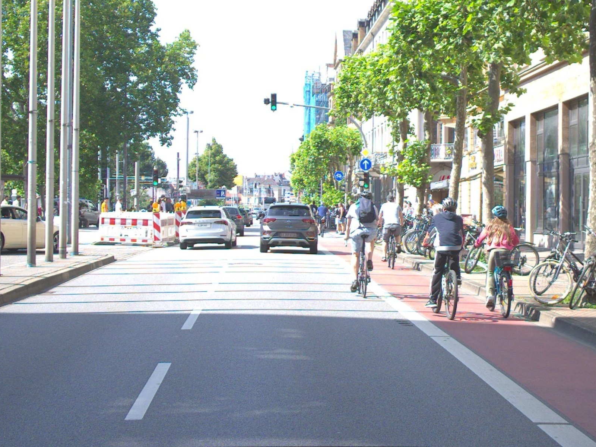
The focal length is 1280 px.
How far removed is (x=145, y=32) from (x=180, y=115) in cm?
771

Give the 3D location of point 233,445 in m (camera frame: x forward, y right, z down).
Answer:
(8.08, -0.41, 1.39)

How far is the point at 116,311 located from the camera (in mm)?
17626

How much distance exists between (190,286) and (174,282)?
1.41 meters

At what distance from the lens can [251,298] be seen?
19863 mm

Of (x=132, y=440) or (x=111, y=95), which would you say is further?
(x=111, y=95)

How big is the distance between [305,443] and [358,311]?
31.6ft

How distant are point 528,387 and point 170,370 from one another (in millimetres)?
3163

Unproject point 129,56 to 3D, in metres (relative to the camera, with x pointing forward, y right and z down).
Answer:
(78.50, -10.34, -10.21)

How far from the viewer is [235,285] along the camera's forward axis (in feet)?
75.2

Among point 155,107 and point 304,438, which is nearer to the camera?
point 304,438

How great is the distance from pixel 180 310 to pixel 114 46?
201 ft

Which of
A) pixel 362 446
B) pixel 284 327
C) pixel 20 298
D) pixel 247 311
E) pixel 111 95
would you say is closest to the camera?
pixel 362 446

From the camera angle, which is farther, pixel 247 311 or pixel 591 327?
pixel 247 311

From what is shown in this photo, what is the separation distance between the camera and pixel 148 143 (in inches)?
2953

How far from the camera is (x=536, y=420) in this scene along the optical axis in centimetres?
922

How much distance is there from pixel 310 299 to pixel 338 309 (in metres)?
1.87

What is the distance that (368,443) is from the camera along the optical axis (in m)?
8.28

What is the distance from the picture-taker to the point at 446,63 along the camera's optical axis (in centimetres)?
2913

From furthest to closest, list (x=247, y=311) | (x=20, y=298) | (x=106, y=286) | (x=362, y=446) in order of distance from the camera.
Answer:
(x=106, y=286) → (x=20, y=298) → (x=247, y=311) → (x=362, y=446)

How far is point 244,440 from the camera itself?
8334 mm

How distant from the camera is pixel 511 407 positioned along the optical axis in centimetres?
983

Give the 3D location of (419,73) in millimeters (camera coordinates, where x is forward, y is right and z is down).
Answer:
(27096, 2597, -3162)
